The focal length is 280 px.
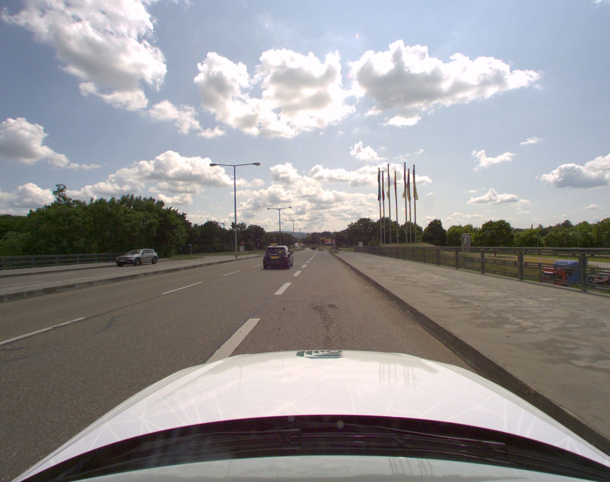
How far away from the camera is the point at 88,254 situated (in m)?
31.6

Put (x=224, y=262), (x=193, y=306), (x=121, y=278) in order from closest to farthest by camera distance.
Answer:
(x=193, y=306) < (x=121, y=278) < (x=224, y=262)

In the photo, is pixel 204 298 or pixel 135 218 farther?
pixel 135 218

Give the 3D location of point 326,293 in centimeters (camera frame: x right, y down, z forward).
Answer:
(68, 159, 861)

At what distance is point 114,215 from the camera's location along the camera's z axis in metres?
37.2

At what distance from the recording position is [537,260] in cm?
820

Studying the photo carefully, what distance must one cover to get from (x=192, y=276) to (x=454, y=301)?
11.9 meters

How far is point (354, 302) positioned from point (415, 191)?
64.6 metres

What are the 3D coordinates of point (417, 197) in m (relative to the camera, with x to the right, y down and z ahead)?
(27.17, -10.22, 67.27)

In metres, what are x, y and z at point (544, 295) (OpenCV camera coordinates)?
(5.41, 1.21, 6.18)

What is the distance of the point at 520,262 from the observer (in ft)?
29.0

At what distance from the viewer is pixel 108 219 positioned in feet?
114

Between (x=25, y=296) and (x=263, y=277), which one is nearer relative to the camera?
(x=25, y=296)

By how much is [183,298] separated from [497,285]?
350 inches

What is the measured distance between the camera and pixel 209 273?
15.4 metres

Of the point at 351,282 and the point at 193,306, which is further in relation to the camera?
the point at 351,282

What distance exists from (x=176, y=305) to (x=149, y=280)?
20.8 feet

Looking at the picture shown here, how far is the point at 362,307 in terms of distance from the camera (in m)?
6.69

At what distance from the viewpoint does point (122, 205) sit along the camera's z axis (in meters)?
43.4

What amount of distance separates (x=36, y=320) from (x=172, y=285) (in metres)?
5.17

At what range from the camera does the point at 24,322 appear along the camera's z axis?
18.9 ft

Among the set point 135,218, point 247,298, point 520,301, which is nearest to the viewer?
point 520,301

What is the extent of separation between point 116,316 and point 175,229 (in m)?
43.8
